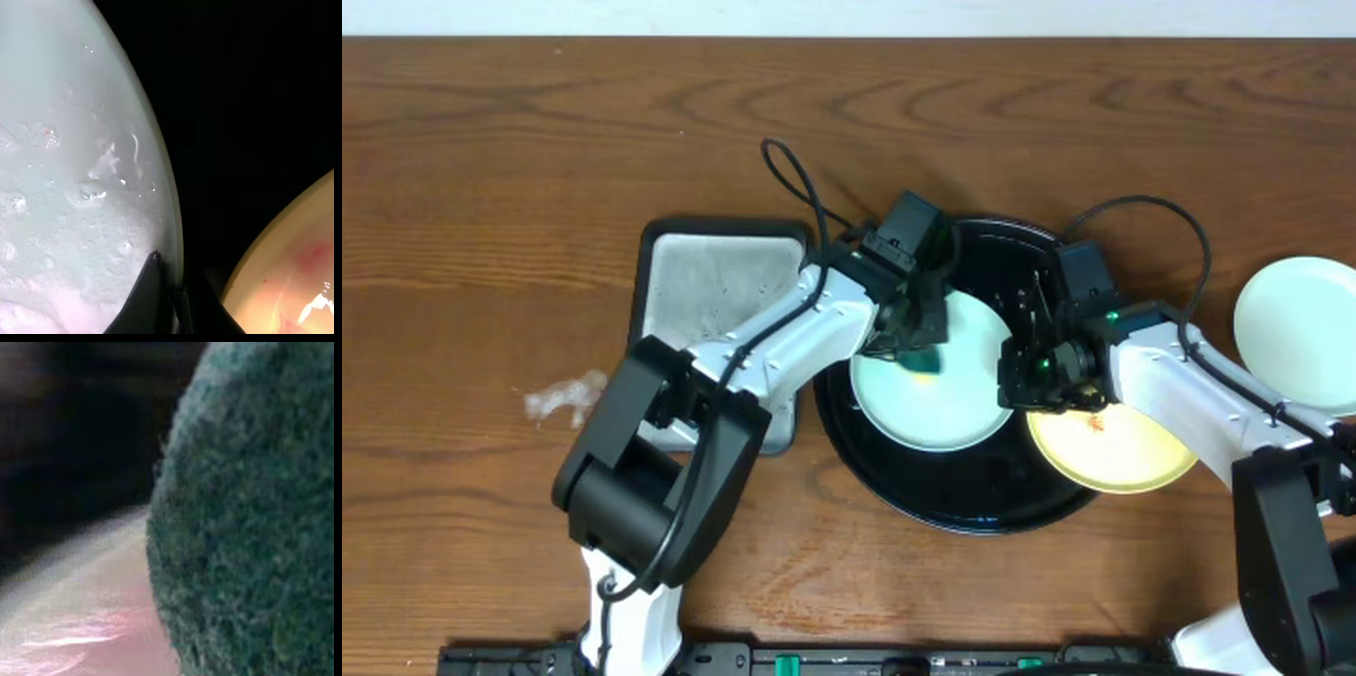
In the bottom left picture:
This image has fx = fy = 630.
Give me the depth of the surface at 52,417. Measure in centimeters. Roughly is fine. That's 9 centimeters.
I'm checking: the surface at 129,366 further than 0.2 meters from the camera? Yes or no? No.
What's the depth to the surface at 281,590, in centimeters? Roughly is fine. The surface at 281,590 sits about 7 centimeters away.
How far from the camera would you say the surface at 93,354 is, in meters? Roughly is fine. Depth: 0.09 meters.
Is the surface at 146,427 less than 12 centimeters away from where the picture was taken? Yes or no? Yes.
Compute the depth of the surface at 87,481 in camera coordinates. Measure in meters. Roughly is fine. Roughly 0.09 meters.
